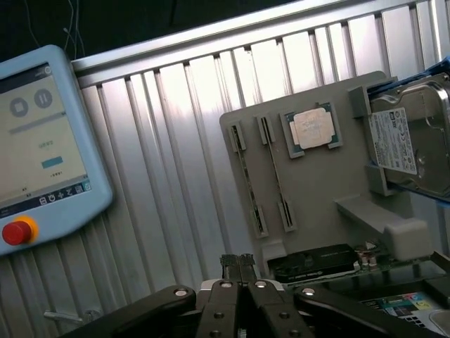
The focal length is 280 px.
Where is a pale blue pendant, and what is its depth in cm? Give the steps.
Position in the image: (42, 141)
Edge pixels: (56, 46), (56, 238)
Size in the image = 238 - 46 = 192 px
Real size ≈ 23.8 cm
Distance = focal length × real size / size in the image = 280 × 23.8 / 192 = 34.7 cm
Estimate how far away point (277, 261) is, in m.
0.326
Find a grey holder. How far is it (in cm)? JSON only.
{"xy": [330, 191], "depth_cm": 34.8}
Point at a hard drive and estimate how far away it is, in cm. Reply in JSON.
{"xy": [411, 141], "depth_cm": 24.2}
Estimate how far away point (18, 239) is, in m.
0.333
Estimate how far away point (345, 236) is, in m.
0.352
